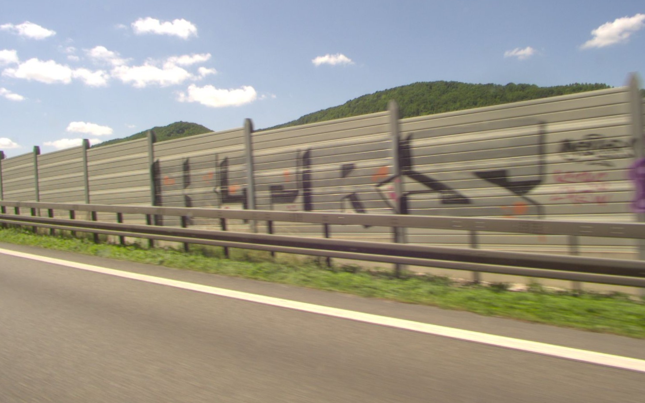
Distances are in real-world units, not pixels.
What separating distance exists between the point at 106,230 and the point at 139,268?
10.3ft

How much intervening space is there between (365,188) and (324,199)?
42.5 inches

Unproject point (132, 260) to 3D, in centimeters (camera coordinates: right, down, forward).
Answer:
(-425, 126, 976)

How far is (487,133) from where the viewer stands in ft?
25.7

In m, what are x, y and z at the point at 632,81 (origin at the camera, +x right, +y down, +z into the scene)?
(4.78, -1.77, 6.63)

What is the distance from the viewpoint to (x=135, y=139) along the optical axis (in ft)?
44.8

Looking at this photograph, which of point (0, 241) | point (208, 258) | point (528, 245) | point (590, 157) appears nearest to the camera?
point (590, 157)

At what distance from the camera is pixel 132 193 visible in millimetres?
13955

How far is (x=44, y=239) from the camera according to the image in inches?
499

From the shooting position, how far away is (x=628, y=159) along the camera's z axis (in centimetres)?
674

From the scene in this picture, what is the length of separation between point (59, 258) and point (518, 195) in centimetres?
993

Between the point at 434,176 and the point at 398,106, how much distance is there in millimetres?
1582

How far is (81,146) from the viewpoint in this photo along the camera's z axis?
1573cm

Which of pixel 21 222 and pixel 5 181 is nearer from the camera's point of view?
pixel 21 222

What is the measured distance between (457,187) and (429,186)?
0.55 meters

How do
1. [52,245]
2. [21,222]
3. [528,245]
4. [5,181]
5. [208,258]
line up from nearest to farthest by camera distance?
[528,245] → [208,258] → [52,245] → [21,222] → [5,181]

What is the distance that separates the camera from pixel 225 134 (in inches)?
451

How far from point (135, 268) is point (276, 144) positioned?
4091mm

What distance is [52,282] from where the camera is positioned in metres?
7.48

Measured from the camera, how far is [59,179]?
55.0 ft

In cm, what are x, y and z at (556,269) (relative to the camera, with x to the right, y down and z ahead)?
(306, 86, 571)

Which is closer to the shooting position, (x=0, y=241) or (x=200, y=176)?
(x=200, y=176)

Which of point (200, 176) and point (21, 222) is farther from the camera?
point (21, 222)
